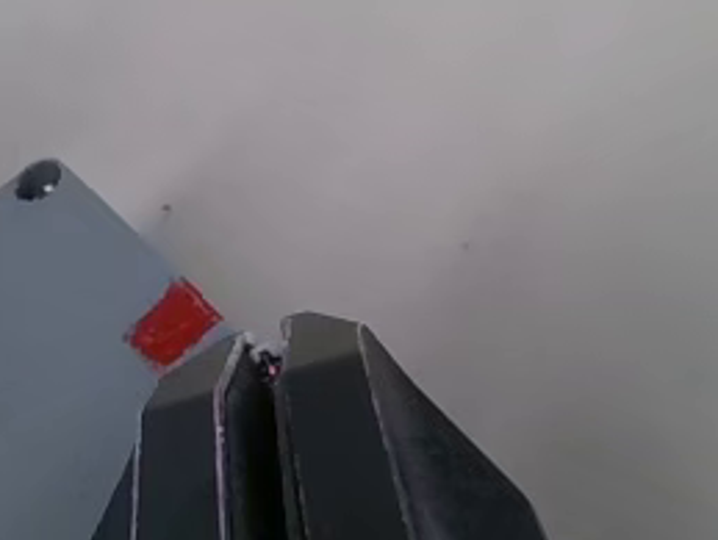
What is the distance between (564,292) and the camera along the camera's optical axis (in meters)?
0.195

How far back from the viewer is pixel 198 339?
133 millimetres

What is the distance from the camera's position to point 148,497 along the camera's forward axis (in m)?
0.076

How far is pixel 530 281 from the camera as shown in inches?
7.74

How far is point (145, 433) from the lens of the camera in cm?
9.0

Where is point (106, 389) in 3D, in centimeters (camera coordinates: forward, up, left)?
(12.6, -1.4, 3.0)

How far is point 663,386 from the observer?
0.182 m

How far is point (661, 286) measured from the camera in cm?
19.4

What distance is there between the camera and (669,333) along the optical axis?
0.618 ft

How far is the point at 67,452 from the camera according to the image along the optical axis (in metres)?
0.120
